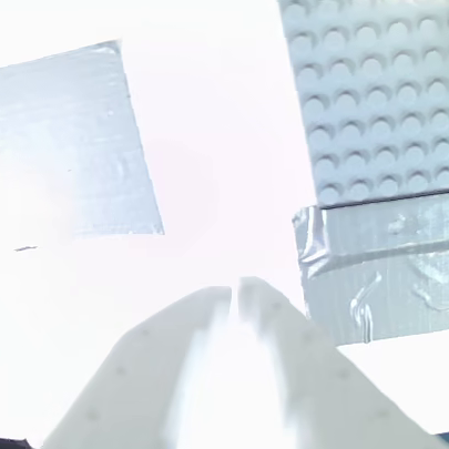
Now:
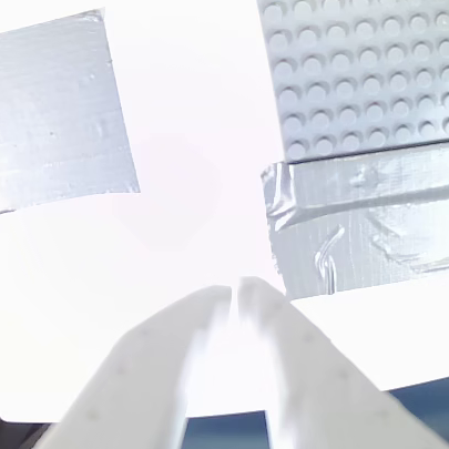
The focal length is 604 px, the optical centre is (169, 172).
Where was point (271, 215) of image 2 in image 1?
[303, 261]
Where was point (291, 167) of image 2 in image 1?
[323, 213]
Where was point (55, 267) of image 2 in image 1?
[79, 306]
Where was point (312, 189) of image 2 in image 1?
[346, 235]
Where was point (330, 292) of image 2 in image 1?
[366, 340]
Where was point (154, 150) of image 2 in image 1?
[178, 191]
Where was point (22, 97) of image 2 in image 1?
[40, 132]
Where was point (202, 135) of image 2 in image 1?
[228, 177]
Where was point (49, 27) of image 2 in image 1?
[64, 59]
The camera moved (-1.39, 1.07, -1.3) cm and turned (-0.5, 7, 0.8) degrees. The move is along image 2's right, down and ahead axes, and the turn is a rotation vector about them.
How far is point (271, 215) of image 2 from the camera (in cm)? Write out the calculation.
Same point in image 1: (303, 261)
Lens distortion: too large to triangulate
Depth ~ 18.9 cm
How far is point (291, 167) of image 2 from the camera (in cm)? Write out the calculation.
Same point in image 1: (323, 213)
Lens distortion: too large to triangulate
Depth ~ 18.2 cm
